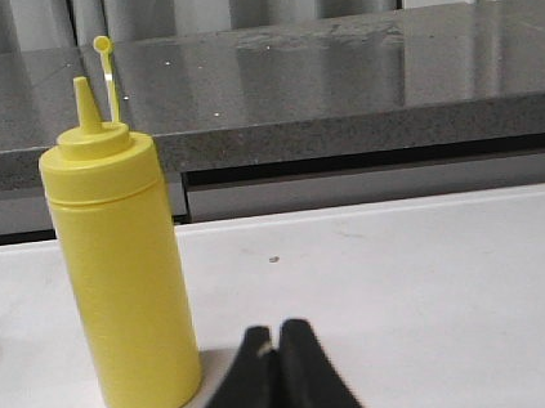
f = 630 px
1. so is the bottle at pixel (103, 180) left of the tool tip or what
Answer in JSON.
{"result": true}
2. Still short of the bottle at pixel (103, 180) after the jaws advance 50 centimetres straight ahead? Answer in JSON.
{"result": false}
